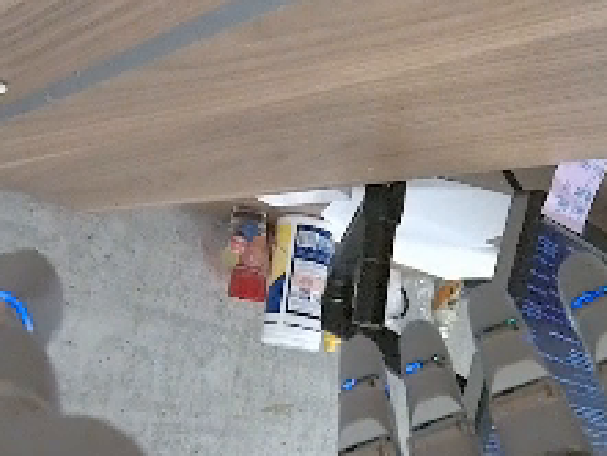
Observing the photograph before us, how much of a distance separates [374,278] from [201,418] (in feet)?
2.022

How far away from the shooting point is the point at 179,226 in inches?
44.21

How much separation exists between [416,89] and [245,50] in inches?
4.53

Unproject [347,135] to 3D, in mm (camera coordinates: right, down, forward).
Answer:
(37, -65, 524)

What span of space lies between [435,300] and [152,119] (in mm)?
1071

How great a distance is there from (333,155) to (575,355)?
30.1 cm

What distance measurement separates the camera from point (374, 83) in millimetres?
433

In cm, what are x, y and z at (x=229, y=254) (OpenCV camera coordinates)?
(-13.0, 4.9, 108.6)

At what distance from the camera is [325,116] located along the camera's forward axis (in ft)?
1.627

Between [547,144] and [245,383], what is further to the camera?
[245,383]

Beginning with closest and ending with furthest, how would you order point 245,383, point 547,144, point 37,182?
point 547,144 < point 37,182 < point 245,383

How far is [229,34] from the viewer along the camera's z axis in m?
0.409

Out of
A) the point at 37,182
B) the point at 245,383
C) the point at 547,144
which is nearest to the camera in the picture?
the point at 547,144

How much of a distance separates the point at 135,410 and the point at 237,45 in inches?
30.15

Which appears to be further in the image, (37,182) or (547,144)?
(37,182)

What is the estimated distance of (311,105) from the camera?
1.580 ft

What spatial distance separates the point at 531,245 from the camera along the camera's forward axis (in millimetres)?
528

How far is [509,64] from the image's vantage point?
0.383 m

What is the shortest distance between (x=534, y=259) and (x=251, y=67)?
0.284 metres

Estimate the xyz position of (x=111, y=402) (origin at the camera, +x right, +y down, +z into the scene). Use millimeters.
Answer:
(-323, 272, 994)

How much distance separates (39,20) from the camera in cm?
43.4

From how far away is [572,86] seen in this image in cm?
39.3
